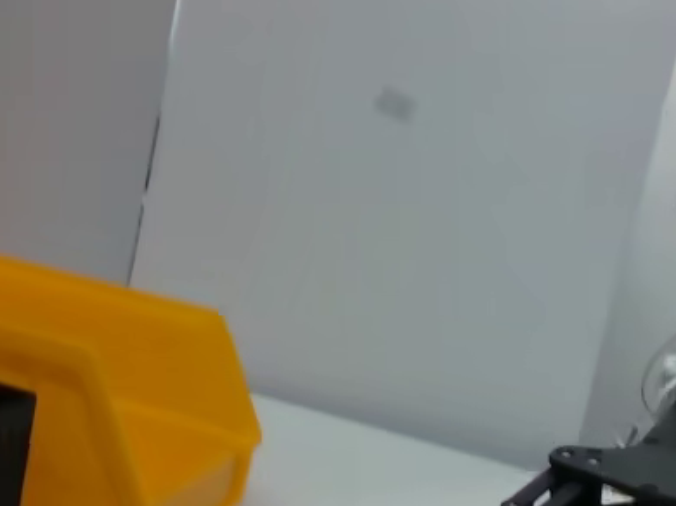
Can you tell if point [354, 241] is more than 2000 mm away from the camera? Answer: no
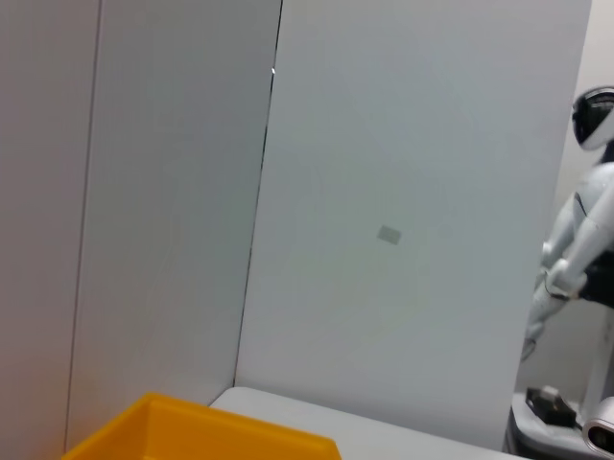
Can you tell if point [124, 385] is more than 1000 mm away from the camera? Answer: no
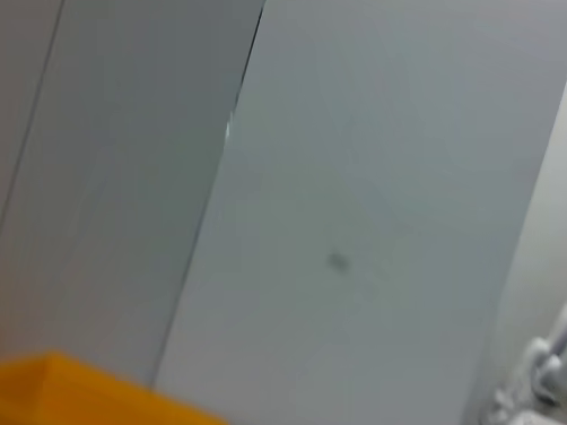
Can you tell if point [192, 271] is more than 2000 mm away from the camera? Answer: no
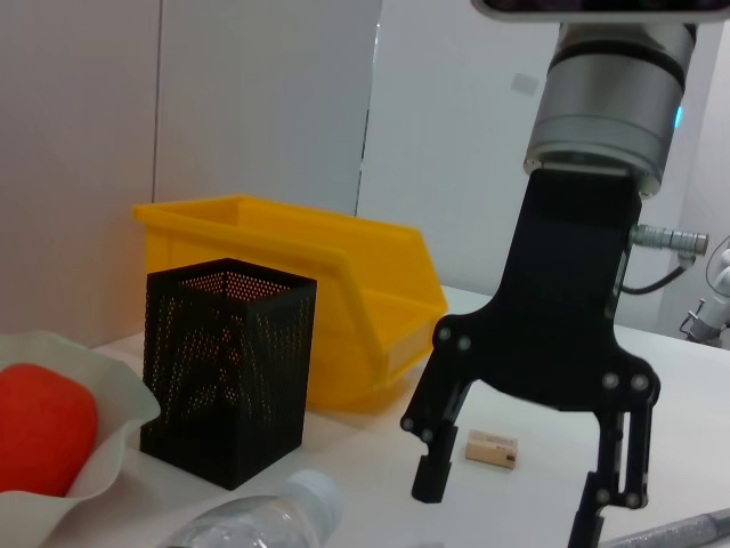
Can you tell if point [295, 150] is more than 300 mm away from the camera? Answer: yes
